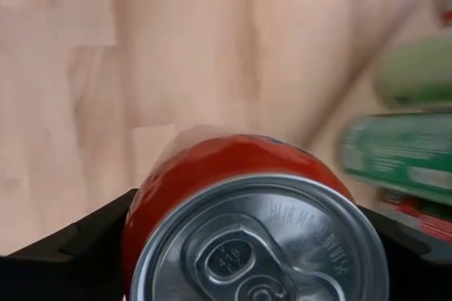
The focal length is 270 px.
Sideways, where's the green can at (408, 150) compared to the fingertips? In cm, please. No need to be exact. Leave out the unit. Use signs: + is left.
-13
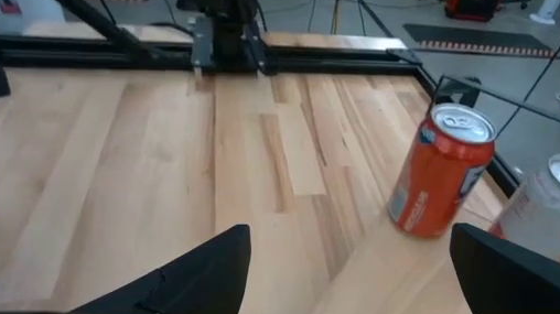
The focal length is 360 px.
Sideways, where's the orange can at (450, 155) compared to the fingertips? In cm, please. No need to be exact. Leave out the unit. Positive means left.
-9
